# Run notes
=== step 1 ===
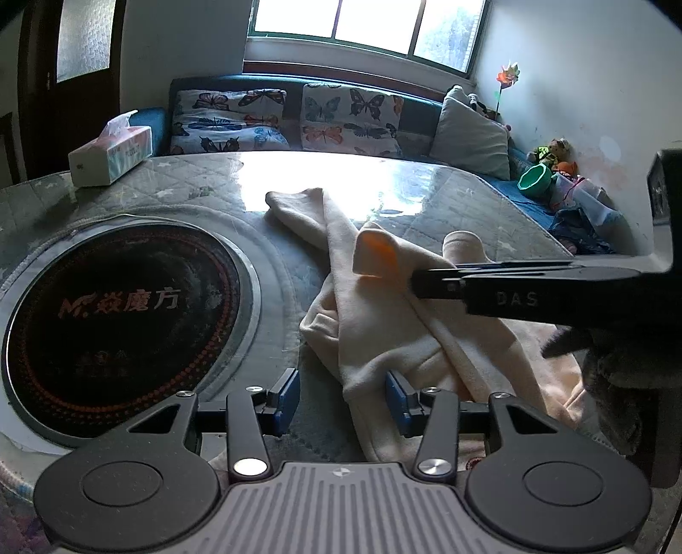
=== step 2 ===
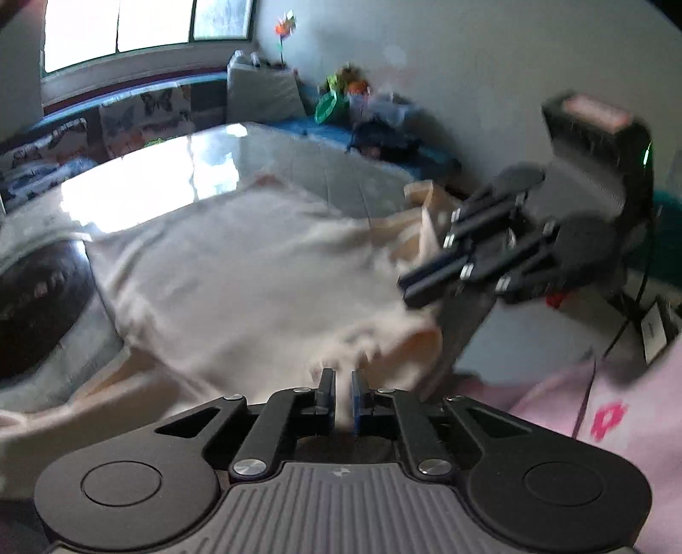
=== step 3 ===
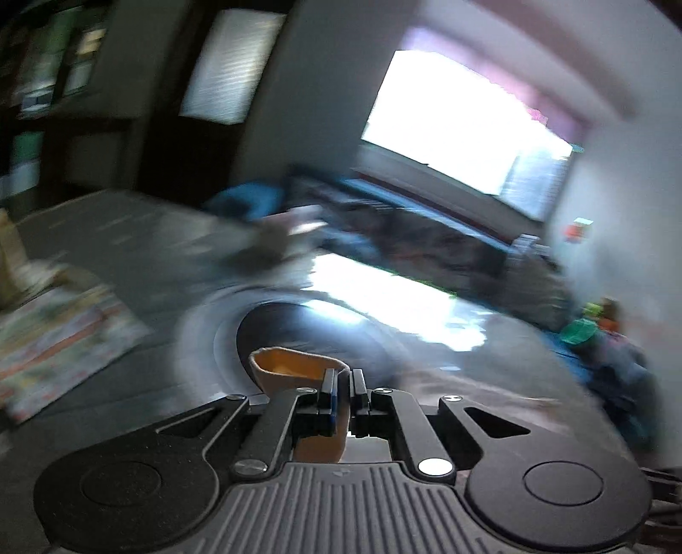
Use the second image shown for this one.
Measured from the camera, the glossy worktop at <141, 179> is 16.8 in away.
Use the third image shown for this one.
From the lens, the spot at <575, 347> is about 66.6 in away.
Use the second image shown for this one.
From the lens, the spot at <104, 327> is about 8.6 in away.
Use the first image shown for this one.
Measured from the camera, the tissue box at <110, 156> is 12.3 in away.
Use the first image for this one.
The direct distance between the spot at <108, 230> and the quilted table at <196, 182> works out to 5.4 in.
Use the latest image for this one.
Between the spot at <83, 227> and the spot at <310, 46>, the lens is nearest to the spot at <83, 227>.
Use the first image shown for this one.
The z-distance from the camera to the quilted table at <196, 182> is 14.2 in.
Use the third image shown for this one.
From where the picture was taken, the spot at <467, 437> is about 2.9 in away.
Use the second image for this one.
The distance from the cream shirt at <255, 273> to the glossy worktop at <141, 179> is 13.6 in.
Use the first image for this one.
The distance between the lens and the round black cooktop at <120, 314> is 7.8 in.
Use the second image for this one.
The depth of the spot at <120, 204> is 14.3 in.
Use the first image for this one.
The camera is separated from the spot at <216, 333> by 8.1 in.
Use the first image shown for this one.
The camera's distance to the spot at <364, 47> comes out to 79.4 in.
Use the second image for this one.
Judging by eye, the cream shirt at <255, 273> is 11.2 in from the camera.
